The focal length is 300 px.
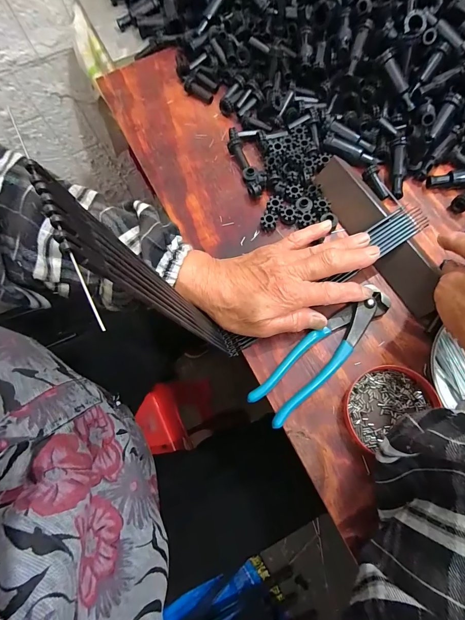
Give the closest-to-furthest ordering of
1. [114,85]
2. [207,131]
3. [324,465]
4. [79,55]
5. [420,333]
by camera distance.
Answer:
1. [324,465]
2. [420,333]
3. [207,131]
4. [114,85]
5. [79,55]

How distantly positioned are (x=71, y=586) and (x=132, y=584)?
0.061m

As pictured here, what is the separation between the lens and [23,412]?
0.683ft

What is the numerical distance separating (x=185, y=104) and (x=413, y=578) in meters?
0.516

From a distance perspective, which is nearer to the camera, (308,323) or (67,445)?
(67,445)

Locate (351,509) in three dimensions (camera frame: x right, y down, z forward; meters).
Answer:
(0.101, 0.168, 0.238)

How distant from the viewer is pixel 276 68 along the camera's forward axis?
0.383 meters

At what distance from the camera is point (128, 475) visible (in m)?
0.253

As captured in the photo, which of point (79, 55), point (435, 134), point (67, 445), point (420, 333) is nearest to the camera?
point (67, 445)

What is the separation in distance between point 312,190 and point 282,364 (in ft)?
0.643

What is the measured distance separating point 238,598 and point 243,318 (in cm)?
99.7

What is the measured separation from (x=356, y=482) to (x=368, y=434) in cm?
4.2

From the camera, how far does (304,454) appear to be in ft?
0.851

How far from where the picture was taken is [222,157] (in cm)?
37.9

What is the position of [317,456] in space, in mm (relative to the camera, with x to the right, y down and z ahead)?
(78, 132, 258)

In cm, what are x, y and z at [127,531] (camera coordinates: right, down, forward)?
(-7.8, 16.7, 22.1)

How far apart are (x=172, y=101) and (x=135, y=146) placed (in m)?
0.080

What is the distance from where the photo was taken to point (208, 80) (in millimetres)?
413

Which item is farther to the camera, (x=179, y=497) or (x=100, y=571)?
(x=179, y=497)

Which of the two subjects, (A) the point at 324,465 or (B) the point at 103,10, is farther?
(B) the point at 103,10

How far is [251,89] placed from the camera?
39.6cm

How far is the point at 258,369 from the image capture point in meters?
0.290

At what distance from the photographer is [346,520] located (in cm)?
23.9
